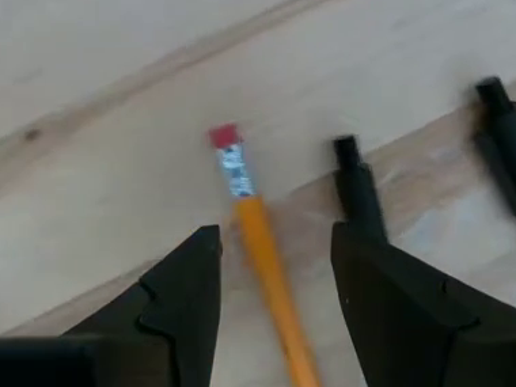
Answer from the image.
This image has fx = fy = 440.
Do you agree or disagree: the gripper isn't to the right of the dark pen at pixel <508, 143> in the wrist camera image.
agree

Would a person facing the camera see the pencil at pixel <258, 238> to the left of the dark pen at pixel <508, 143>?
no

